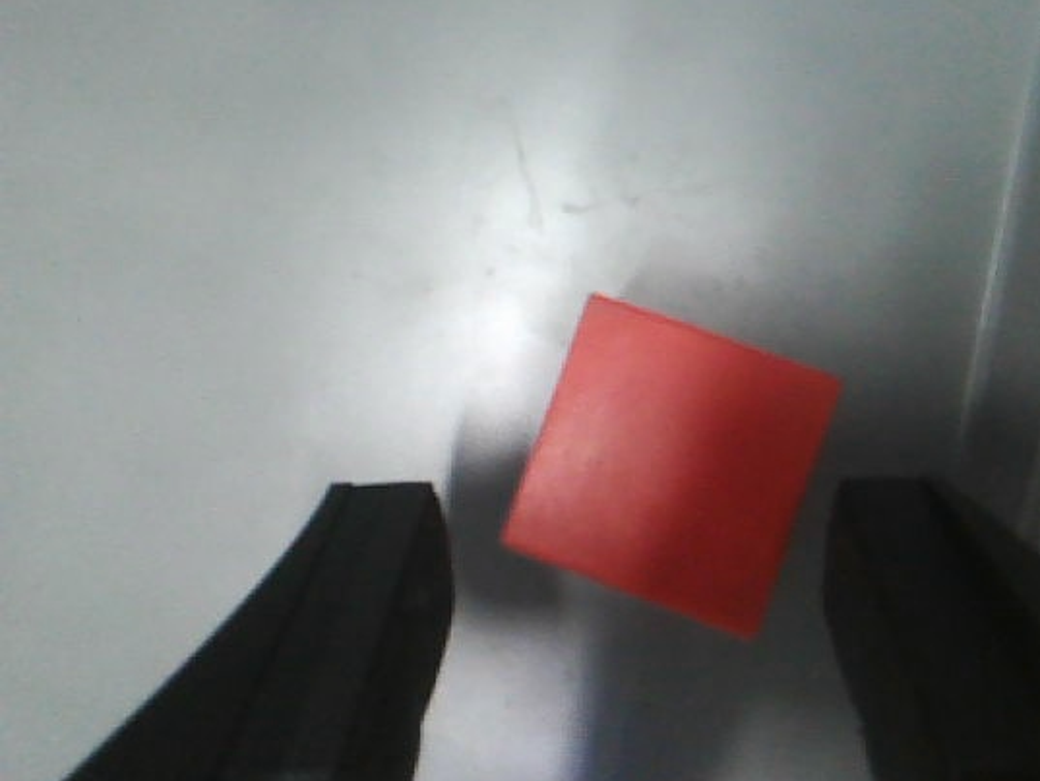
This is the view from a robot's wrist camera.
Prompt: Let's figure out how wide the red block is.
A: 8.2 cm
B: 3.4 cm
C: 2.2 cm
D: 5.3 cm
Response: B: 3.4 cm

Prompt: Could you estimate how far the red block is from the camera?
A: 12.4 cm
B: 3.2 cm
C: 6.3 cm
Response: A: 12.4 cm

